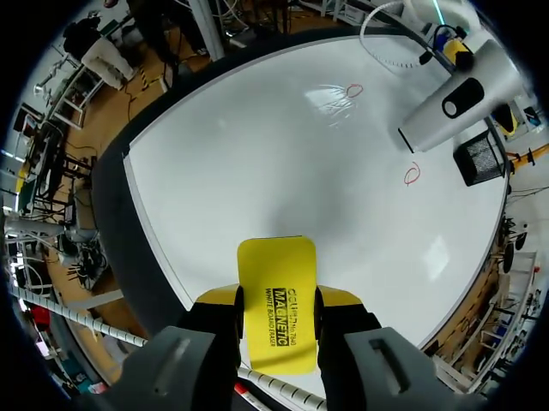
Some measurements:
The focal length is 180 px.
1. what's the real distance the point at (147, 194) to the point at (197, 175)
Give it in centimetres.
~8.9 centimeters.
2. Need depth of the flat yellow whiteboard eraser at (276, 266) from the camera. Give it in centimetres.
~10.1 centimeters.
3. distance from the point at (401, 157) to the flat yellow whiteboard eraser at (276, 266) in centimetres?
~23.2 centimeters.
4. Between the point at (369, 97) and the point at (424, 267), which is further from where the shot was taken?
The point at (369, 97).
5. For the log: distance between the point at (280, 235) and the point at (424, 267) in centimetres?
~21.4 centimeters.
6. What distance separates the point at (197, 175) from the camera in centimetres?
~21.3 centimeters.
7. If you stretched a string from the point at (312, 192) straight to the point at (369, 97), how long would it be in centimetres?
~19.3 centimeters.
